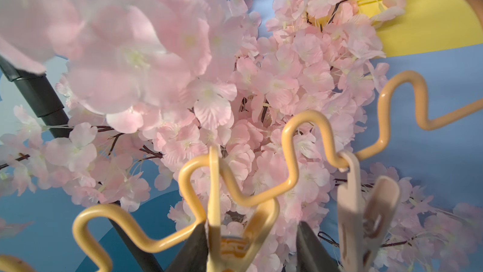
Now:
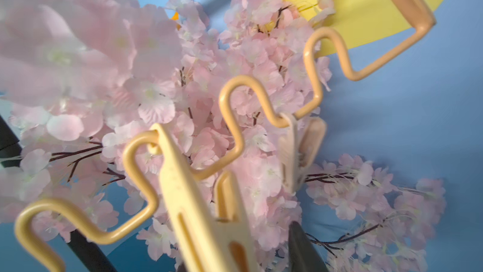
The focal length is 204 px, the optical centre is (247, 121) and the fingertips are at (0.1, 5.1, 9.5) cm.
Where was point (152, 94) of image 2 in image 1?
[210, 94]
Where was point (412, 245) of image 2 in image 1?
[441, 270]
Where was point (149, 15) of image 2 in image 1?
[220, 11]
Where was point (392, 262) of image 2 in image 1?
out of view
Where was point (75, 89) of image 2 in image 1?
[149, 94]
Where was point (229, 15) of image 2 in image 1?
[279, 1]
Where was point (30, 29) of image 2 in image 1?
[113, 31]
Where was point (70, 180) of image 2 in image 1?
[111, 153]
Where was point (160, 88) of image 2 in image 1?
[220, 90]
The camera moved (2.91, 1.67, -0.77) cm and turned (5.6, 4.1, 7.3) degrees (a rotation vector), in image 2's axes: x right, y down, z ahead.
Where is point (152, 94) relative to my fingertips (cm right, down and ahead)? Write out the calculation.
Match in image 1: (210, 94)
Lens distortion: small
Without the rotation = (210, 94) rotated by (-5.6, -4.1, -7.3) degrees = (193, 120)
Shift in x = 193 - 152 = 41 px
Pixels from centre = 193 - 247 = -54 px
Depth = (focal length * move right - pixels from centre * move ahead) / shift = (204 * 2.91 - (-54) * (-0.77)) / 41 = (593.64 - 41.58) / 41 = 552.06 / 41 = 13.5 cm
Right of the camera = (x - centre x) * depth / focal length = (152 - 247) * 13.5 / 204 = -6.3 cm
Down from the camera = (y - centre y) * depth / focal length = (94 - 121) * 13.5 / 204 = -1.8 cm
From the fingertips = (right, down, depth) - fingertips = (-6.3, -1.8, 13.5) - (0.1, 5.1, 9.5) = (-6.4, -6.9, 4.0) cm
Between the fingers? no
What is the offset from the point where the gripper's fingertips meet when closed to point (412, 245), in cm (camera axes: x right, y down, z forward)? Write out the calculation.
Match in image 1: (441, 270)
Lens distortion: small
Without the rotation = (441, 270) rotated by (-5.6, -4.1, -7.3) degrees = (445, 265)
Shift in x = 445 - 412 = 33 px
Pixels from centre = 445 - 247 = 198 px
Depth = (focal length * move right - pixels from centre * move ahead) / shift = (204 * 2.91 - 198 * (-0.77)) / 33 = (593.64 - (-152.46)) / 33 = 746.1 / 33 = 22.6 cm
Right of the camera ≈ 18.4 cm
Down from the camera ≈ 12.9 cm
From the fingertips = (right, down, depth) - fingertips = (18.4, 12.9, 22.6) - (0.1, 5.1, 9.5) = (18.3, 7.8, 13.1) cm
Between the fingers? no
